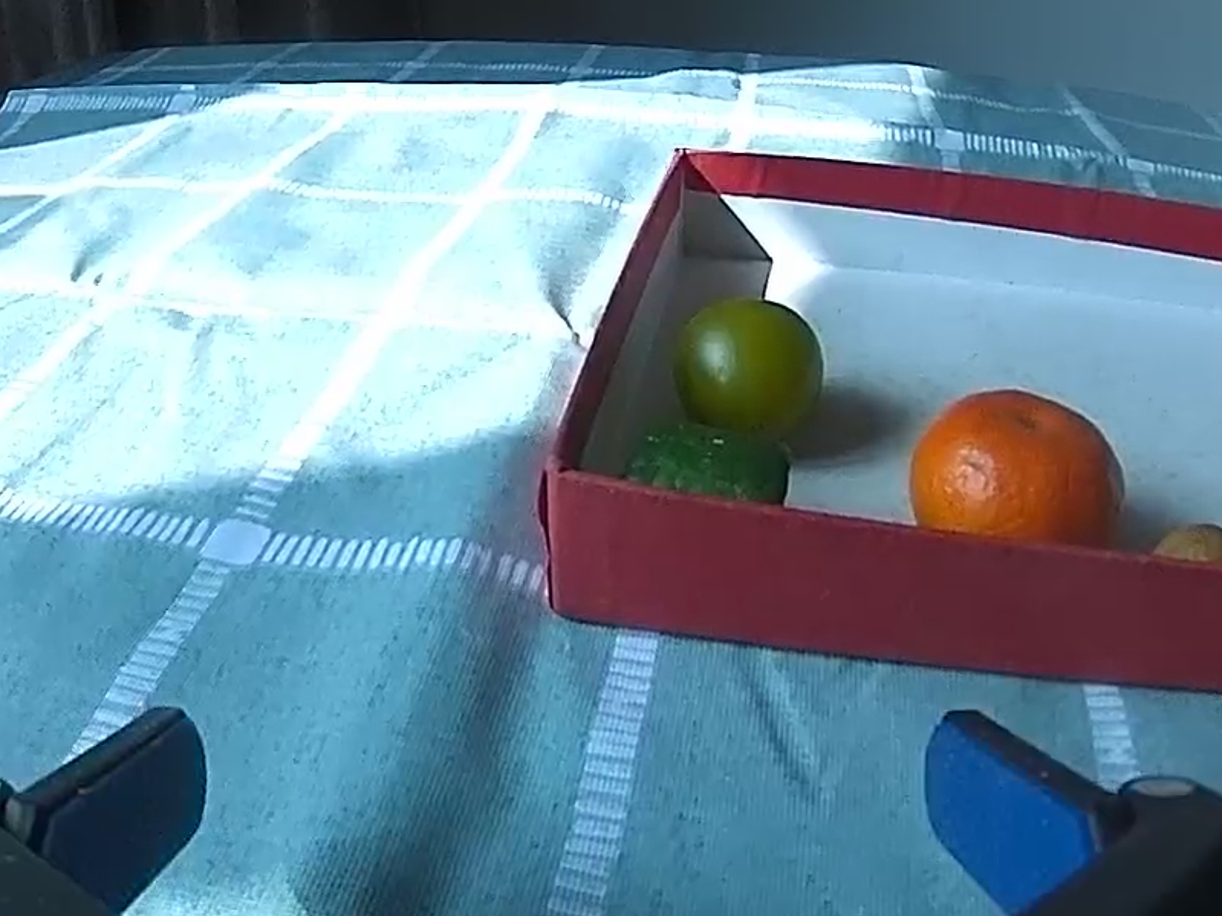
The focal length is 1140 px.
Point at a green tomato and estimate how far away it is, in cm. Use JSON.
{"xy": [747, 361], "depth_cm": 25.0}
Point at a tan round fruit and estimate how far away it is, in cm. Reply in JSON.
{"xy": [1205, 546], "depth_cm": 19.3}
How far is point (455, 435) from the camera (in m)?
0.27
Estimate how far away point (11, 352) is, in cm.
30.9
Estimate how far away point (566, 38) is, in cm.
125.6
